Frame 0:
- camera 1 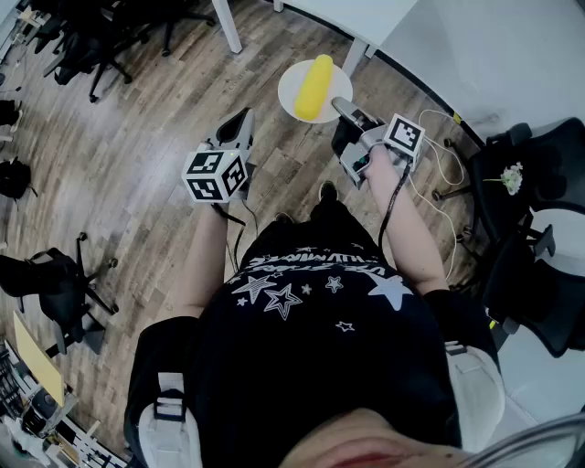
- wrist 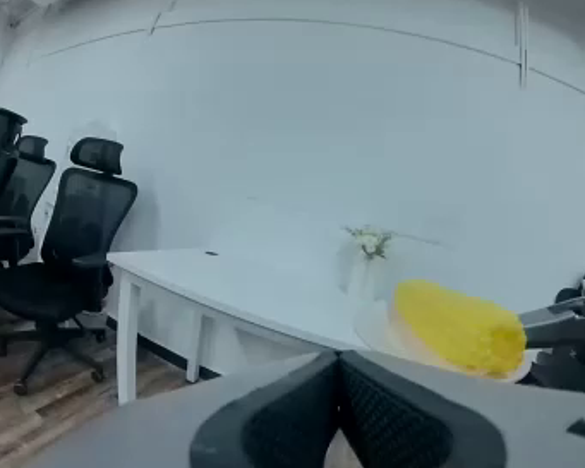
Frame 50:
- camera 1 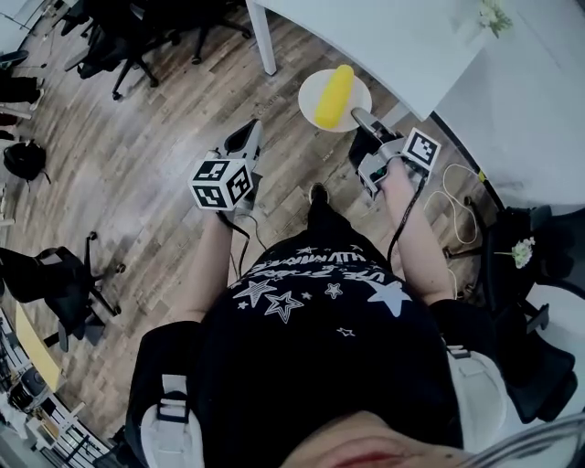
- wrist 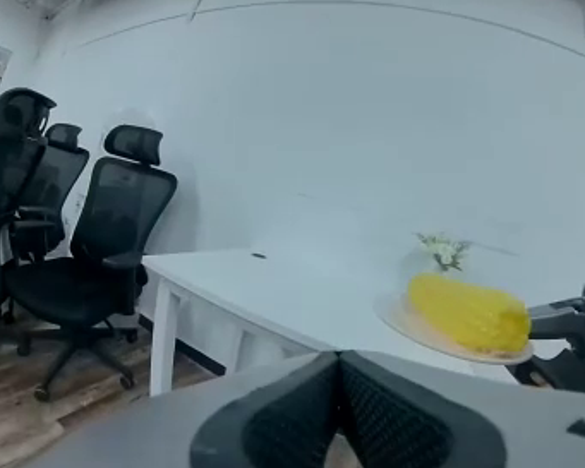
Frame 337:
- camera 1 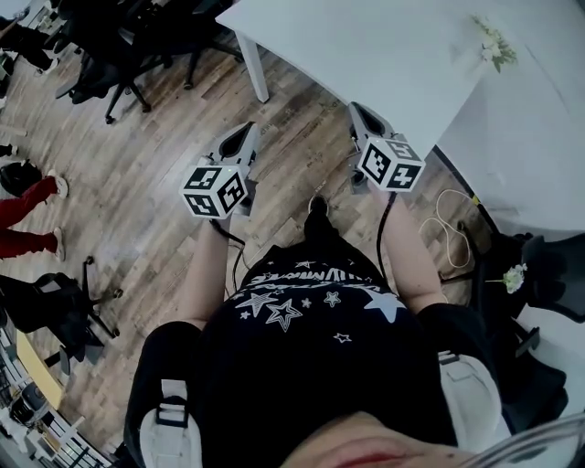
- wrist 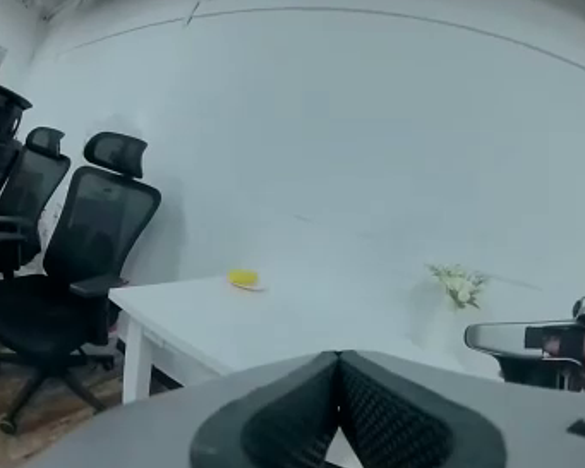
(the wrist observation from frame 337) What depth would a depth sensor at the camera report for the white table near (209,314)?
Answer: 0.659 m
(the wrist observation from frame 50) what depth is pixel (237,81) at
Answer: 1.357 m
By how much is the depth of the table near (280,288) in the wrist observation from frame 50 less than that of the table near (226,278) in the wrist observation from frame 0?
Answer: 0.137 m
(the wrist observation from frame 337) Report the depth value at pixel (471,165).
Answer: 0.854 m
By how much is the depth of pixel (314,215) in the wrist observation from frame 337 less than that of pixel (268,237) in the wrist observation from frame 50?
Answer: 0.216 m
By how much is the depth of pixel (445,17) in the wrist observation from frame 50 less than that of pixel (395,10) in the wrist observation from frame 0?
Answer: 0.220 m
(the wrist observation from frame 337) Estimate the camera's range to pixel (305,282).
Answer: 1.058 m
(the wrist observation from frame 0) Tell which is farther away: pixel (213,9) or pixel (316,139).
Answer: pixel (213,9)
